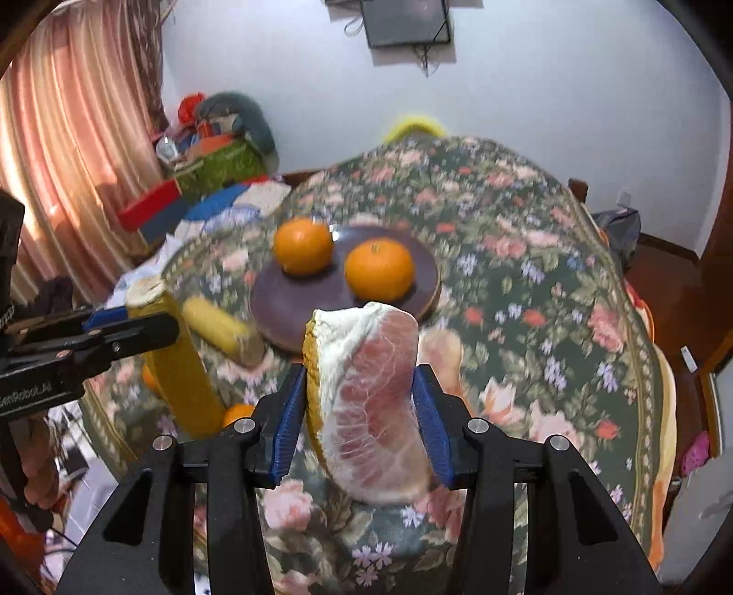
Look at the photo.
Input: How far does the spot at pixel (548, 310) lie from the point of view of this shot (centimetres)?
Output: 22.9cm.
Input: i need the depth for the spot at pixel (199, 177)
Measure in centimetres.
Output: 134.1cm.
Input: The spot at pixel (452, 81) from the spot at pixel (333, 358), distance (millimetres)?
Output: 1482mm.
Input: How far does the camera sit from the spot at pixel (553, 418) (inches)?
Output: 6.3in.
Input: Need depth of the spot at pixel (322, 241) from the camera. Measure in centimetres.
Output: 28.8cm.
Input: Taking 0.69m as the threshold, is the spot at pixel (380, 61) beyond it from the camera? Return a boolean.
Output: True
